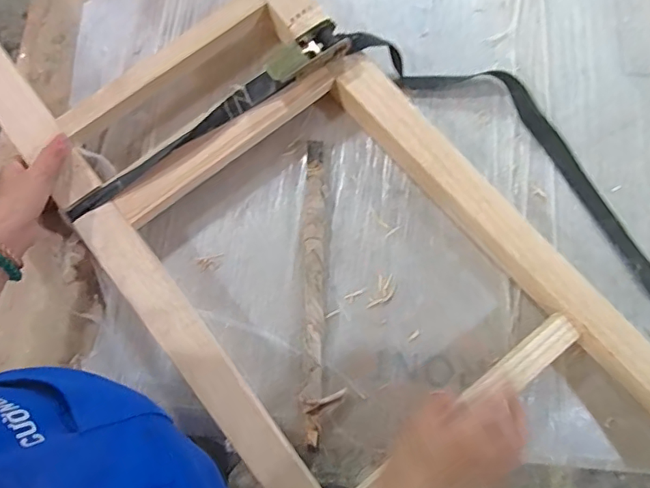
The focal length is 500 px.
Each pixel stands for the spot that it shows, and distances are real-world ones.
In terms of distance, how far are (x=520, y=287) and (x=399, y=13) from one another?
0.375 metres

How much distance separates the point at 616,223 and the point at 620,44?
237mm

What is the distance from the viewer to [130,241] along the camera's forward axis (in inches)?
20.90

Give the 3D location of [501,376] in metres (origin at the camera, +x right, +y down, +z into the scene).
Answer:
(0.175, 0.132, 0.505)

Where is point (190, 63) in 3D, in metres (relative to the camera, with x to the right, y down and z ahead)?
(-0.165, -0.221, 0.617)

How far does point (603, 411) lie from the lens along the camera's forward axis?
0.544 meters

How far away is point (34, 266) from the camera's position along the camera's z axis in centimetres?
55.6

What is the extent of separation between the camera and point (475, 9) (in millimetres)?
663

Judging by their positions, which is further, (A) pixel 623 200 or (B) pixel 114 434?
(A) pixel 623 200

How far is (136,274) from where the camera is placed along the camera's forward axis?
0.523 metres

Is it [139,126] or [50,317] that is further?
[139,126]

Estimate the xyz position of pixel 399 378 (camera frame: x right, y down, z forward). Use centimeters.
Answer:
(8.0, 14.5, 54.1)

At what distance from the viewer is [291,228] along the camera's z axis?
58.3 centimetres

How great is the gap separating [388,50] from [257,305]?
33.7 cm

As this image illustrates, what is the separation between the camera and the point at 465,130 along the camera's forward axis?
619mm

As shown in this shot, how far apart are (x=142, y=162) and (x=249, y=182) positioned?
121 mm

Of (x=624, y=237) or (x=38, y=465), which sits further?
(x=624, y=237)

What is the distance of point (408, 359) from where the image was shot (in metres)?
0.547

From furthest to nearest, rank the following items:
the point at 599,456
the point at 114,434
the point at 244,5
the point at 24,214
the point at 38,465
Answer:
the point at 244,5 → the point at 599,456 → the point at 24,214 → the point at 114,434 → the point at 38,465

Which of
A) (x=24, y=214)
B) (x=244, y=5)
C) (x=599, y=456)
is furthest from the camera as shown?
(x=244, y=5)

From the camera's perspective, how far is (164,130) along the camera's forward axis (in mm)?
611

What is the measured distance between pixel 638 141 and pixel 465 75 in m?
0.218

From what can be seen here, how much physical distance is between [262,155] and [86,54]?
0.263 m
